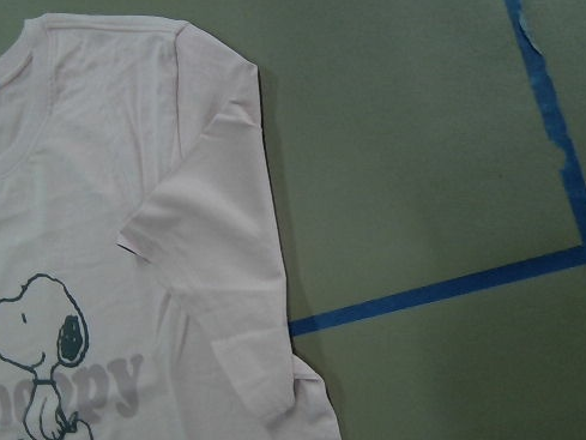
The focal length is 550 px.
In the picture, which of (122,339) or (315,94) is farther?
(122,339)

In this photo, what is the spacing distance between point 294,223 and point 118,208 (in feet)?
0.47

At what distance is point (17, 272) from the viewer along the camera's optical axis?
1.508 feet

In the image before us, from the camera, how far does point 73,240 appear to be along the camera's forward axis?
0.43 meters

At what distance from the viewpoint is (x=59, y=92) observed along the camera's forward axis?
1.435 feet

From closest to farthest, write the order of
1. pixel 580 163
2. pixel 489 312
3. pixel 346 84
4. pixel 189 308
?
pixel 580 163 < pixel 489 312 < pixel 346 84 < pixel 189 308

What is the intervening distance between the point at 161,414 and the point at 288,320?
0.12 m

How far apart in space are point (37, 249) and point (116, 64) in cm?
16.1

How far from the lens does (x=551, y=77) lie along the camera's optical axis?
284mm

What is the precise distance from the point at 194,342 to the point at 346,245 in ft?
0.43

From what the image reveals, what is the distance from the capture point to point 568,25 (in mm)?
280

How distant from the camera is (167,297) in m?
0.39

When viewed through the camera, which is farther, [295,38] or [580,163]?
[295,38]

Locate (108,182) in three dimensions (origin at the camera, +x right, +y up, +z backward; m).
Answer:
(-0.136, 0.027, -0.416)

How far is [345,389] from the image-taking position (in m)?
0.34

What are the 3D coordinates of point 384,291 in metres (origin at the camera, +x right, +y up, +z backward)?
(0.054, -0.043, -0.326)

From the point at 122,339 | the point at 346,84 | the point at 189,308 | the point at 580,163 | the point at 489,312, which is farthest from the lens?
the point at 122,339

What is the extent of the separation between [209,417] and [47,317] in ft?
0.53

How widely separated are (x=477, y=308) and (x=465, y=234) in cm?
4.2

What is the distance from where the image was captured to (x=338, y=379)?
34.0 centimetres

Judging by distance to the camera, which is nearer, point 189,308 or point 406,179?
point 406,179

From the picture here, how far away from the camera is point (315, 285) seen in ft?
1.13

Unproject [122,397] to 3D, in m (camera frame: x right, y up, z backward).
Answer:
(-0.125, -0.131, -0.412)
